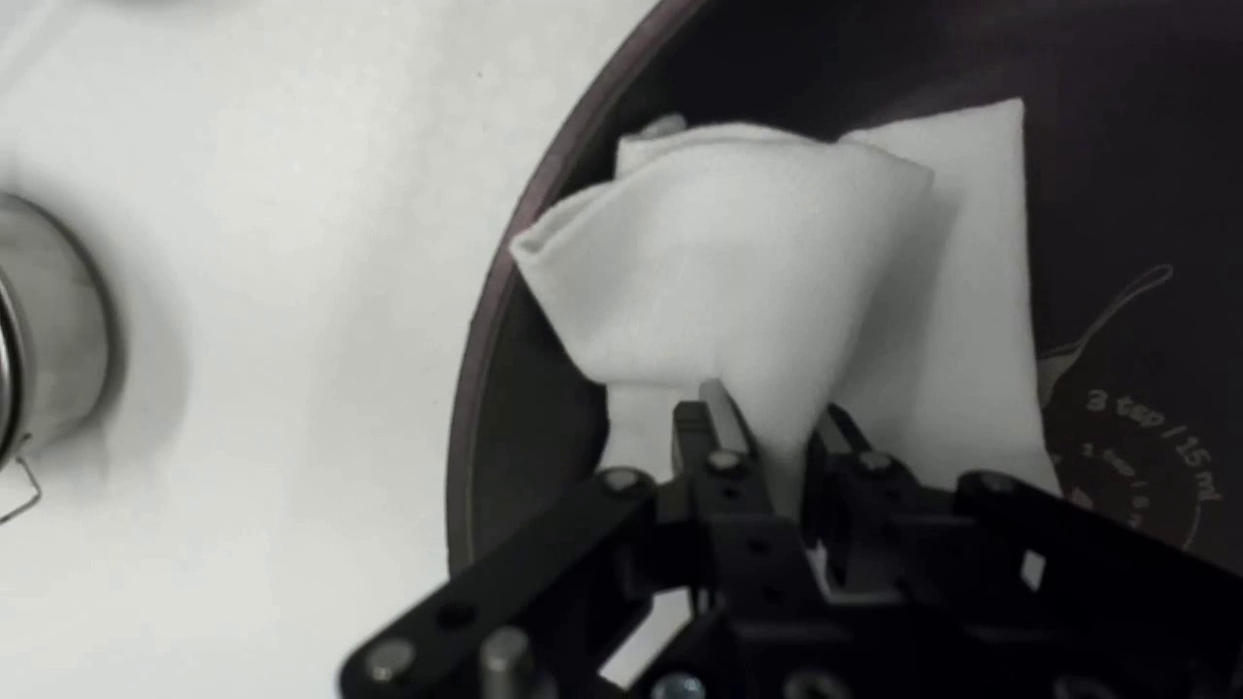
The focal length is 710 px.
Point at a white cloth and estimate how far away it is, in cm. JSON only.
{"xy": [774, 263], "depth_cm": 14.6}
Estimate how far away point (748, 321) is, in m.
0.150
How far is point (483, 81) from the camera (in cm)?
20.2
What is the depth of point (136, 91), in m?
0.225
